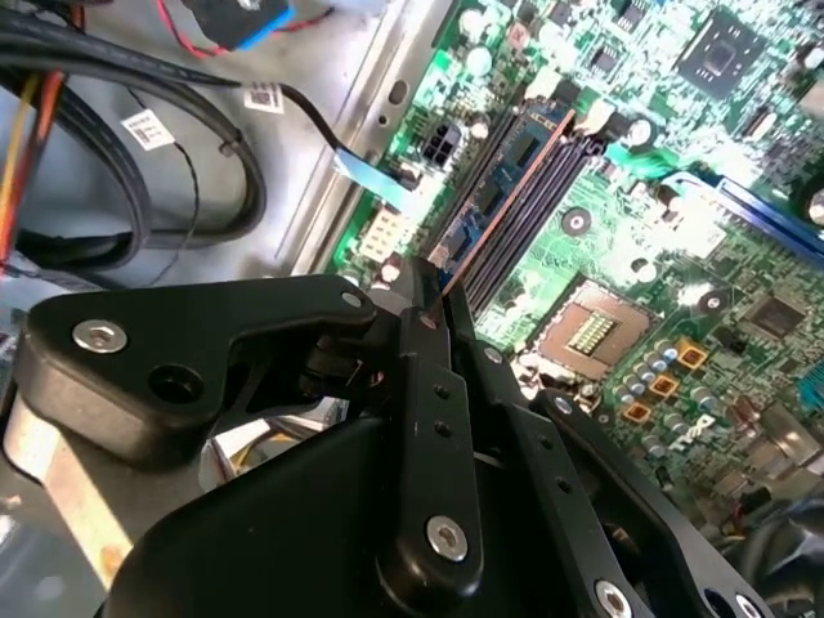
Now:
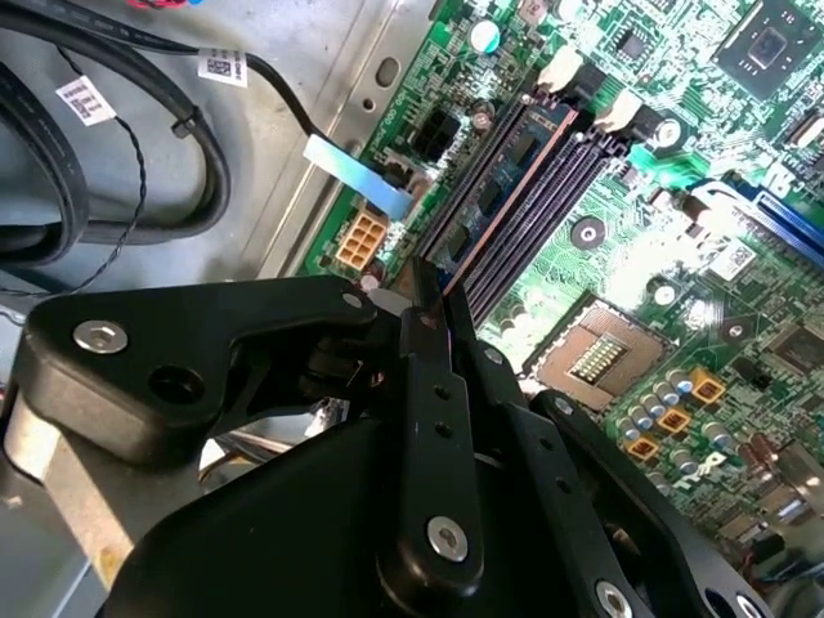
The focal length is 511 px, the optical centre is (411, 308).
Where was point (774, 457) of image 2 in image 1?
[756, 416]
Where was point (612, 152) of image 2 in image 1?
[590, 151]
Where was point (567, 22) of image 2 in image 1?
[547, 45]
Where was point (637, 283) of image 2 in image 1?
[623, 264]
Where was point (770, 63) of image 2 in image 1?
[723, 70]
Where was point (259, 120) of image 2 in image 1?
[291, 138]
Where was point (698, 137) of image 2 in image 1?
[666, 134]
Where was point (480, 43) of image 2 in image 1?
[476, 66]
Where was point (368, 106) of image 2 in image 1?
[383, 121]
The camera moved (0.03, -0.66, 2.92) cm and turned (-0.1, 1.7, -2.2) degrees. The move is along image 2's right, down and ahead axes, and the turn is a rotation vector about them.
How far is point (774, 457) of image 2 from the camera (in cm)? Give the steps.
In image 1: (756, 416)
Lens distortion: small
Corrected for the turn = (756, 416) rotated by (0.1, -1.7, 2.2) degrees = (730, 426)
Disparity in x = 730 − 774 = -44 px
Pixels from centre = 730 − 411 = 319 px
Depth = (focal length × move right − pixels from centre × move ahead) ÷ disparity = (511 × 0.03 − 319 × 2.92) ÷ (-44) = (15.33 − 931.48) ÷ (-44) = -916.15 ÷ (-44) = 20.8 cm
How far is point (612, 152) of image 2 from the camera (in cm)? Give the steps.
In image 1: (590, 151)
Lens distortion: small
Corrected for the turn = (590, 151) rotated by (0.1, -1.7, 2.2) degrees = (579, 158)
Disparity in x = 579 − 612 = -33 px
Pixels from centre = 579 − 411 = 168 px
Depth = (focal length × move right − pixels from centre × move ahead) ÷ disparity = (511 × 0.03 − 168 × 2.92) ÷ (-33) = (15.33 − 490.56) ÷ (-33) = -475.23 ÷ (-33) = 14.4 cm
